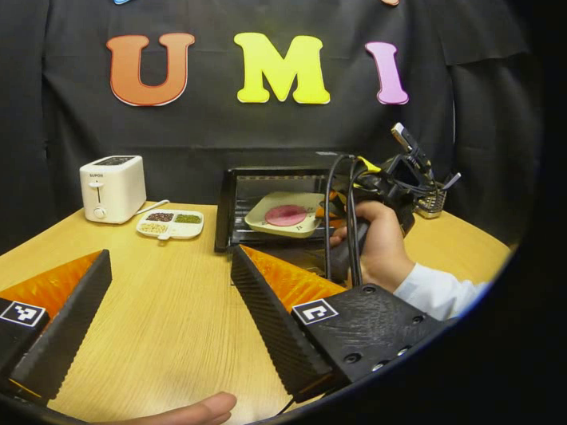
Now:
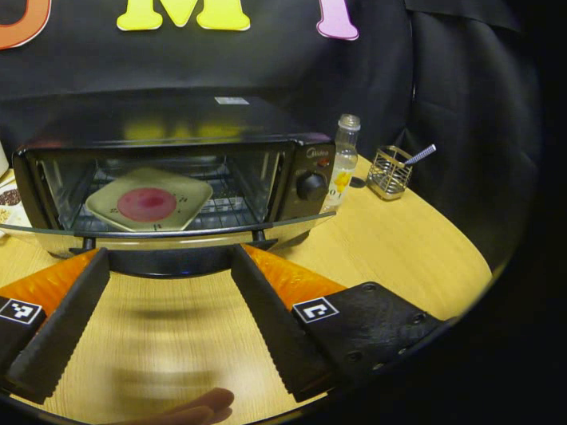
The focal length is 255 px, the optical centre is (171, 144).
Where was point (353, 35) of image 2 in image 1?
[404, 99]
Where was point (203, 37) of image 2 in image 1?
[297, 108]
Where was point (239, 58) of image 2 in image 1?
[323, 125]
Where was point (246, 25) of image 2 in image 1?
[327, 100]
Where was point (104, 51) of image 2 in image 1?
[226, 116]
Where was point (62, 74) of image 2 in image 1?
[198, 131]
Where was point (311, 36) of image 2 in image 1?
[373, 104]
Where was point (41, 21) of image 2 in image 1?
[179, 87]
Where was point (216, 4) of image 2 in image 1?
[306, 83]
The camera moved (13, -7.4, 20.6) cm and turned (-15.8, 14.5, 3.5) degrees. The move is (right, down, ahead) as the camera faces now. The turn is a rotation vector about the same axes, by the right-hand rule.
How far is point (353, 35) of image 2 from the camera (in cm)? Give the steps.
Match in image 1: (404, 99)
Lens distortion: too large to triangulate
Depth ≈ 51.9 cm
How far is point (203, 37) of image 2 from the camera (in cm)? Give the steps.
Match in image 1: (297, 108)
Lens distortion: too large to triangulate
Depth ≈ 53.4 cm
